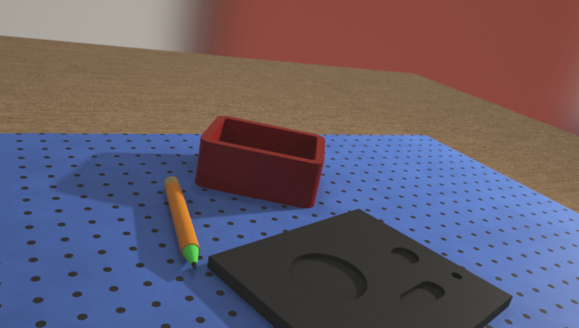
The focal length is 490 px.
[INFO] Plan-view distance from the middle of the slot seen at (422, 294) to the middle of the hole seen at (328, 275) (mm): 64
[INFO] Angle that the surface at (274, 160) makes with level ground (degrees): 90
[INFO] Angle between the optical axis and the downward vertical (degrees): 69
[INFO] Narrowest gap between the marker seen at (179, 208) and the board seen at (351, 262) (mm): 6
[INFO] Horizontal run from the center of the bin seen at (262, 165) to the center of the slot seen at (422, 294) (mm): 203
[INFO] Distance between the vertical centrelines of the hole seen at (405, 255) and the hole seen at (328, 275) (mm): 77
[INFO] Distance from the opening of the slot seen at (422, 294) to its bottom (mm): 4
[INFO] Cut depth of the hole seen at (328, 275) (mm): 4
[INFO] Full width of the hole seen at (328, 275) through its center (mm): 54
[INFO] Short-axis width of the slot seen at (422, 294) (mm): 17
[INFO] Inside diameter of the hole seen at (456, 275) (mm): 8
